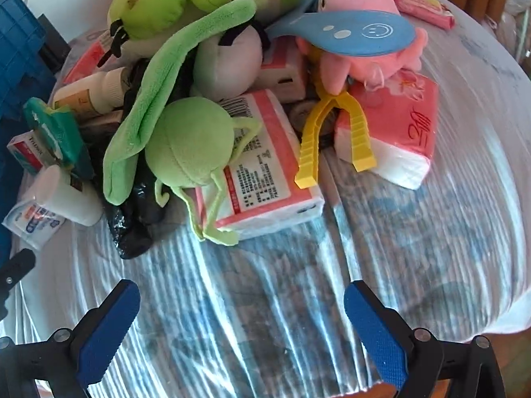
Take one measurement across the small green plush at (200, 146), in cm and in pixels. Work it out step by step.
True size ≈ 8.1 cm
Opposite edges: (188, 211), (210, 100)
Size in the image = √((210 - 188)² + (211 - 100)²) = 113 px
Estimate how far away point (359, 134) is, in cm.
14.4
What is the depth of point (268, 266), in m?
0.206
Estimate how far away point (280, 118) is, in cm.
18.9
